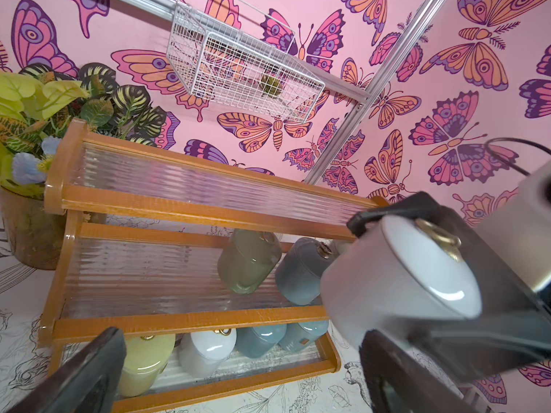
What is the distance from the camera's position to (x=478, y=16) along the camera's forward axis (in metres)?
0.688

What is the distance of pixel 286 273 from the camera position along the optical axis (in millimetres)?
389

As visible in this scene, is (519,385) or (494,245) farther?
(519,385)

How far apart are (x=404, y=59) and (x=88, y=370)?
0.989m

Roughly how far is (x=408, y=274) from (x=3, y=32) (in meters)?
0.579

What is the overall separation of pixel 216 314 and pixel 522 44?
0.860 meters

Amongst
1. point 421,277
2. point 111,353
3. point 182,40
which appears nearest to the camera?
point 111,353

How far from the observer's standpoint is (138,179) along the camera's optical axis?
228 millimetres

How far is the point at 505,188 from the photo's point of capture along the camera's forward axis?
2.193 ft

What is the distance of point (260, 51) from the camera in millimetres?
526

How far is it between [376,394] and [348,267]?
3.73 inches

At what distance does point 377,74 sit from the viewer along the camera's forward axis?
838mm

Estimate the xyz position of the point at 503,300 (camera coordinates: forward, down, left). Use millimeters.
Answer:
(176, 56, -143)

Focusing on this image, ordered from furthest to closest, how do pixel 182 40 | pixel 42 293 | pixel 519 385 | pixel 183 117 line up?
pixel 519 385, pixel 183 117, pixel 182 40, pixel 42 293

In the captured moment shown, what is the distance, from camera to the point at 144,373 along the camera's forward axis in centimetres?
28.2

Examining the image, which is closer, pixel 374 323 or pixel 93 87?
pixel 374 323

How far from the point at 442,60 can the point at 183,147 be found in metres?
0.755

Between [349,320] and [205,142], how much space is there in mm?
582

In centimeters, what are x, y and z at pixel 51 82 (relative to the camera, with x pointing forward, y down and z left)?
(27.7, -15.0, 28.9)

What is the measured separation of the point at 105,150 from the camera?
0.231 meters

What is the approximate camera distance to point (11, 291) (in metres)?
0.330

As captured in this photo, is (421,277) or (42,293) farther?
(42,293)

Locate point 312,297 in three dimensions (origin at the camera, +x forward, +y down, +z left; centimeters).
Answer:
(39.6, 13.4, -5.4)
